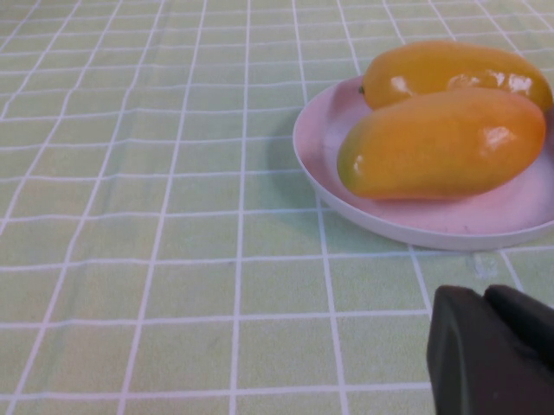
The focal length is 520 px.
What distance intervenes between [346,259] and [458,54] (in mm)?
153

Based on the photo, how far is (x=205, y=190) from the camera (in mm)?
334

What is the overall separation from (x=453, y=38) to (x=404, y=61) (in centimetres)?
17.2

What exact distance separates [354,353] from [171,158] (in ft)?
0.626

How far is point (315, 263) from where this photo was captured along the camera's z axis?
0.929 ft

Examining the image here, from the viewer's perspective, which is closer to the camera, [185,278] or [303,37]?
[185,278]

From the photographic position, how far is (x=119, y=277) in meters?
0.283

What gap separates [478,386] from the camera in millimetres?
72

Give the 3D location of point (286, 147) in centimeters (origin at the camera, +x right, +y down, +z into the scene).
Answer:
(0.9, -4.7, 36.5)

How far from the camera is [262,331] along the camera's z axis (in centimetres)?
25.3

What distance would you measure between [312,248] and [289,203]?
0.041 metres

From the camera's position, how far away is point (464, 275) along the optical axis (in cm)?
27.2

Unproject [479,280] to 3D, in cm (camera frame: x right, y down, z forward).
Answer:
(10.5, 3.4, 26.9)

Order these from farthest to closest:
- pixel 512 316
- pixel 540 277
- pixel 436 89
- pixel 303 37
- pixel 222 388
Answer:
pixel 303 37 → pixel 436 89 → pixel 540 277 → pixel 222 388 → pixel 512 316

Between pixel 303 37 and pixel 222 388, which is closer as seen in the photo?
pixel 222 388

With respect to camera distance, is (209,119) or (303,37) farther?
(303,37)

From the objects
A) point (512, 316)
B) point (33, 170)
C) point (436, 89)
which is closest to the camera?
point (512, 316)

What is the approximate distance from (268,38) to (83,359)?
1.158 ft

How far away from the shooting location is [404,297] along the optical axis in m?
0.263

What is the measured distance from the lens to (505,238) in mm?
270

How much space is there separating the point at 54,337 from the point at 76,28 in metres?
0.387

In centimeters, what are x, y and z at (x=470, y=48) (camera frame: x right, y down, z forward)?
(12.6, -10.6, 33.8)

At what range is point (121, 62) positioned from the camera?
474 millimetres
